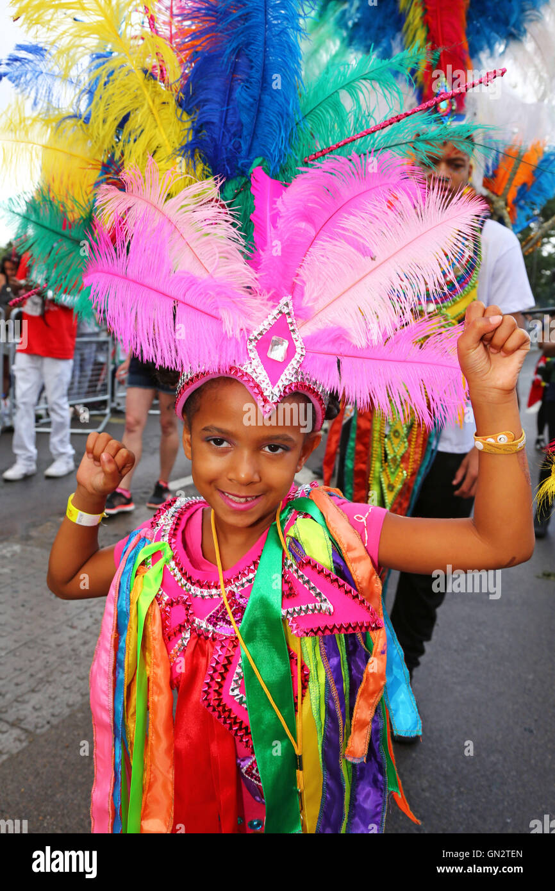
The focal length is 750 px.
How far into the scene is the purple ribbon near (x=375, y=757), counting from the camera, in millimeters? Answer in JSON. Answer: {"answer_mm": 924}
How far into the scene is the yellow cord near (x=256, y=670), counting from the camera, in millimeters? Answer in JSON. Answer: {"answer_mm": 864}
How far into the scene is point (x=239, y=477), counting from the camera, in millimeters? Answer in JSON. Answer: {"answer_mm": 838}
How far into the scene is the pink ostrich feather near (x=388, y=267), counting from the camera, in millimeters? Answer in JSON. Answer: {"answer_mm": 833}
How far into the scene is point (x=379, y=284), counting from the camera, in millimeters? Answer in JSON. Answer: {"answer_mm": 834}
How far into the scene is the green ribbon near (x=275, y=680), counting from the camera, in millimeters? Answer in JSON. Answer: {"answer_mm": 866}
